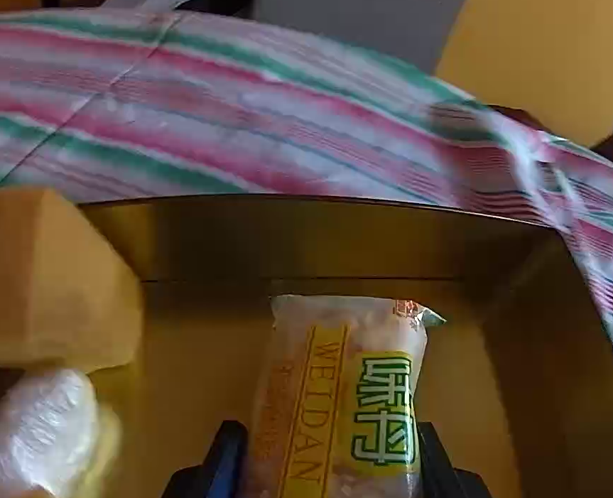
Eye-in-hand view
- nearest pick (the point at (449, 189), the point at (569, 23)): The point at (449, 189)
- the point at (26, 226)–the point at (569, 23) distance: 865 mm
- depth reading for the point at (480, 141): 294 mm
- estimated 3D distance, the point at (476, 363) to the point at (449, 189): 123 mm
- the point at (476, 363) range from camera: 196 mm
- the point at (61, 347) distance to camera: 127 mm
